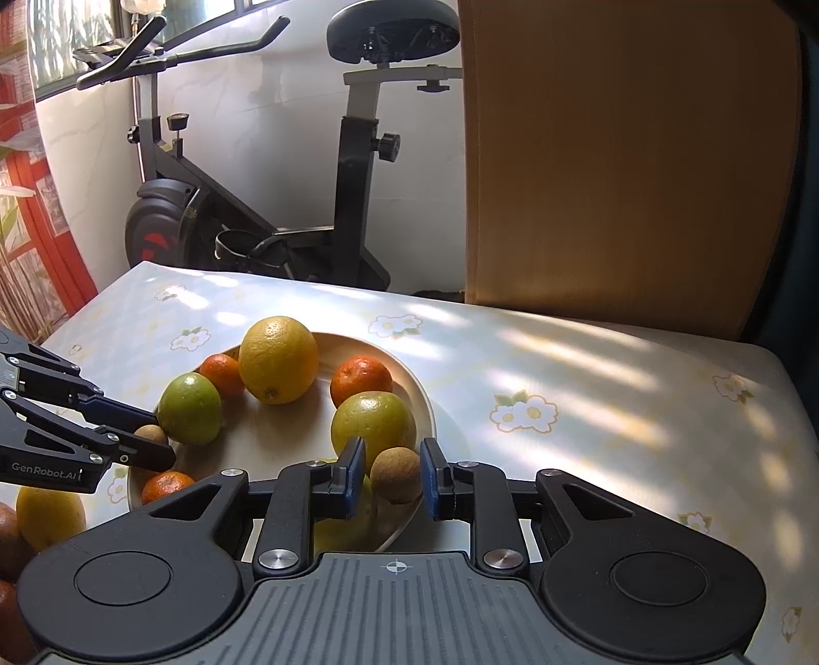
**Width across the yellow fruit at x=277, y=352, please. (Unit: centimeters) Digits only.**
5.3

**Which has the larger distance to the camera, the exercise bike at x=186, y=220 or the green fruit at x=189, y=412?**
exercise bike

